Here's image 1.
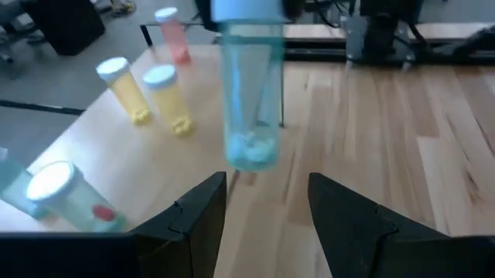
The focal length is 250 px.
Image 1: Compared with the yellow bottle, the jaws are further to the right in the image.
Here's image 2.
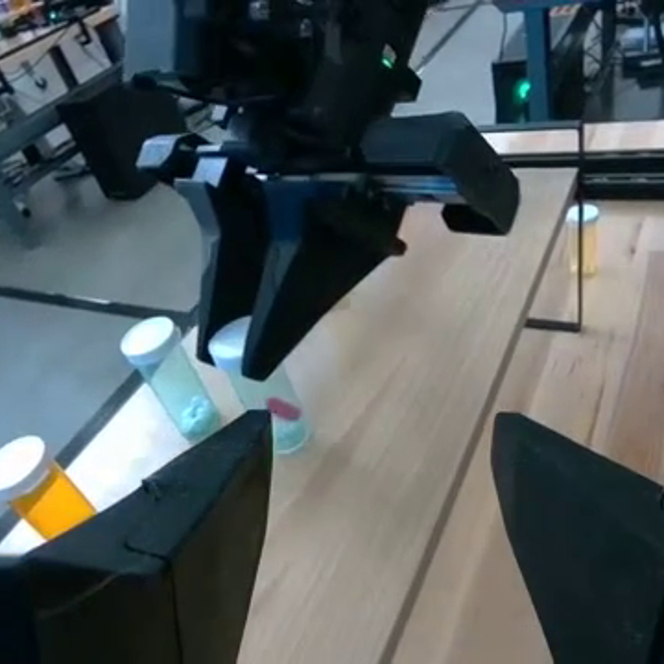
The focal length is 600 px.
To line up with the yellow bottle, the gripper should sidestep left.
